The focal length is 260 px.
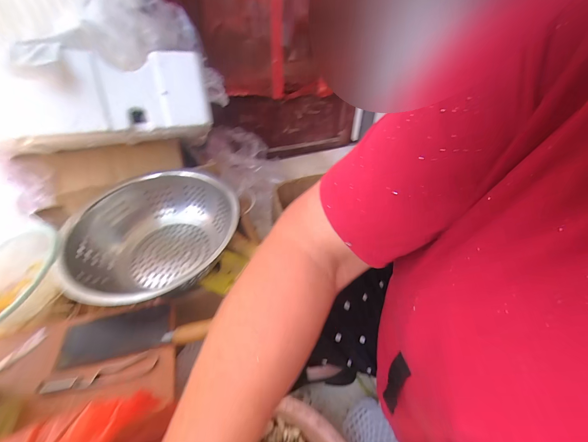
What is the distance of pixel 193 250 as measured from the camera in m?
0.656

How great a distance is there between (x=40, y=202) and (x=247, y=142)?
0.780m

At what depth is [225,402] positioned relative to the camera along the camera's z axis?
15.9 cm

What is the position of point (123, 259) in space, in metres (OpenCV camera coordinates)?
(-0.410, 0.093, 0.627)

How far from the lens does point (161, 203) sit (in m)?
0.708

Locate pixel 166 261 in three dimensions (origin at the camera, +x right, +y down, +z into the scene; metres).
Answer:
(-0.310, 0.098, 0.634)

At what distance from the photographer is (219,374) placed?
167 millimetres

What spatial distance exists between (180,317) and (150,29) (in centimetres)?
76.9

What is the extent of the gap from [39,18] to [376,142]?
1.117 meters

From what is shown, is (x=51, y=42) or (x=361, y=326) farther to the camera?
(x=51, y=42)

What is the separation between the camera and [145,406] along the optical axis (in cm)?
30.4

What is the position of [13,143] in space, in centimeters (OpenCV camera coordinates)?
(-57.8, -15.9, 53.6)

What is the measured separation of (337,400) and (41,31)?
133.3 centimetres

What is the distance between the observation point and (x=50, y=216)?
634 millimetres

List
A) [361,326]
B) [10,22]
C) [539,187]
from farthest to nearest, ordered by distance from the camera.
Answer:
[10,22] > [361,326] > [539,187]

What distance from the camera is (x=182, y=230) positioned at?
2.288 feet

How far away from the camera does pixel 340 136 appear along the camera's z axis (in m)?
1.564

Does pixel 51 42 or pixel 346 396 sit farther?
pixel 346 396

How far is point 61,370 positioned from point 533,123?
63.9cm

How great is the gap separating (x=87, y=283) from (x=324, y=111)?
4.308ft

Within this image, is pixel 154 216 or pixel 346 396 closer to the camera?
pixel 346 396

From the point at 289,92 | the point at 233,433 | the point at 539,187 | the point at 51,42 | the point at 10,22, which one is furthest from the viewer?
the point at 289,92

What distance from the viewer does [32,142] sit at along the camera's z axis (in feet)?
1.752
